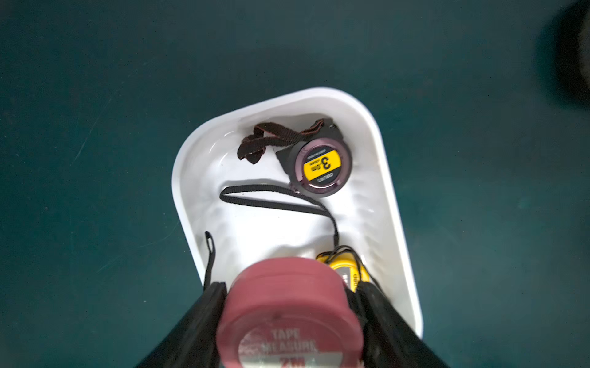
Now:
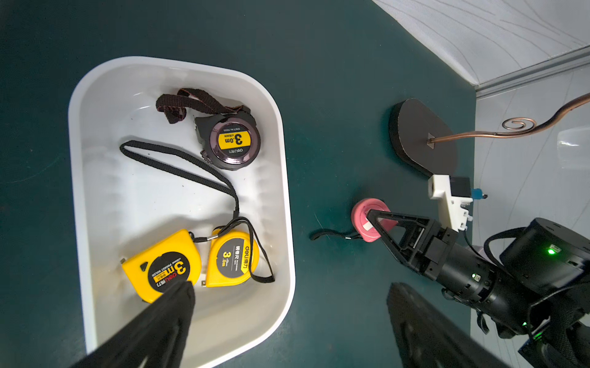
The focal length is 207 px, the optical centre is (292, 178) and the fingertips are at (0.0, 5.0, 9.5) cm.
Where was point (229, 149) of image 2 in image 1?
[317, 178]
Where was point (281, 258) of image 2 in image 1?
[397, 282]
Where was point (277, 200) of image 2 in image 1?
[380, 211]
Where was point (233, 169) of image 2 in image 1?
[325, 196]
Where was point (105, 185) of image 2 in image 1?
[219, 234]
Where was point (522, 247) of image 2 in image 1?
out of view
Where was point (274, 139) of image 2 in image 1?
[368, 146]
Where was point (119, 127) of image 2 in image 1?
[214, 177]
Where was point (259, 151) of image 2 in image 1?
[352, 168]
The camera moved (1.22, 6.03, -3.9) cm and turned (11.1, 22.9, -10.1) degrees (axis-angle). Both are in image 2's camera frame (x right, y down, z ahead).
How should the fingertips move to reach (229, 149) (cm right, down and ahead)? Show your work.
Same point in image 1: (317, 178)
Lens distortion: small
With the camera's turn undone = (317, 178) rotated by (-11.1, -22.9, 10.1) degrees = (228, 217)
Disparity in y = 217 − 149 = 68 px
Pixels from centre = 217 − 178 = 39 px
Depth = (focal length × move down − pixels from centre × move ahead) ÷ disparity = (207 × 6.03 − 39 × (-3.9)) ÷ 68 = (1248.21 − (-152.1)) ÷ 68 = 1400.31 ÷ 68 = 20.6 cm
Right of the camera ≈ -6.3 cm
Down from the camera ≈ -2.6 cm
Offset = (right, down, depth) − fingertips = (-6.3, -2.6, 20.6) − (0.0, 5.0, 9.5) = (-6.3, -7.6, 11.1) cm
Between the fingers? no
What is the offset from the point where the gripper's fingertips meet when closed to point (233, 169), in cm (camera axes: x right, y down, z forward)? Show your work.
Same point in image 1: (325, 196)
Lens distortion: small
With the camera's turn undone = (325, 196) rotated by (-11.1, -22.9, 10.1) degrees = (233, 237)
Disparity in y = 237 − 169 = 68 px
Pixels from centre = 237 − 178 = 59 px
Depth = (focal length × move down − pixels from centre × move ahead) ÷ disparity = (207 × 6.03 − 59 × (-3.9)) ÷ 68 = (1248.21 − (-230.1)) ÷ 68 = 1478.31 ÷ 68 = 21.7 cm
Right of the camera = (x − centre x) × depth ÷ focal length = (233 − 292) × 21.7 ÷ 207 = -6.2 cm
Down from the camera = (y − centre y) × depth ÷ focal length = (169 − 178) × 21.7 ÷ 207 = -0.9 cm
Offset = (right, down, depth) − fingertips = (-6.2, -0.9, 21.7) − (0.0, 5.0, 9.5) = (-6.2, -5.9, 12.2) cm
Between the fingers? no
